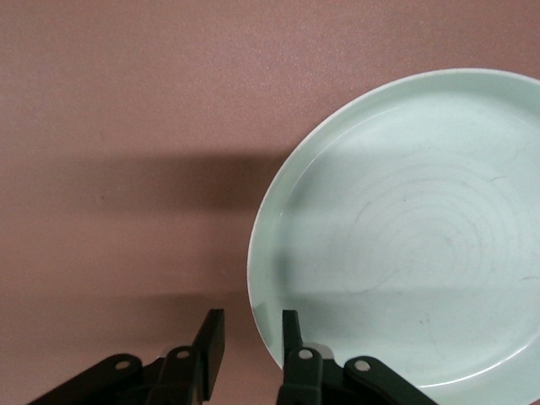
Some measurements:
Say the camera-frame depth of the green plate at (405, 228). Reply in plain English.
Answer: The green plate at (405, 228) sits about 0.165 metres away.
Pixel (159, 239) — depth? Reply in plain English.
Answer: It's 0.168 metres away.
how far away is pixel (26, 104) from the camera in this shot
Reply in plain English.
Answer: Its depth is about 0.152 metres.
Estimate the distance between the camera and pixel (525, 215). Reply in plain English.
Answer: It's about 0.163 metres away.
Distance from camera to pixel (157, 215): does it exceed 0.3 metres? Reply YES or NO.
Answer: NO
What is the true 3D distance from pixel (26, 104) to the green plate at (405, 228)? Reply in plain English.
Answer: Roughly 0.192 metres.
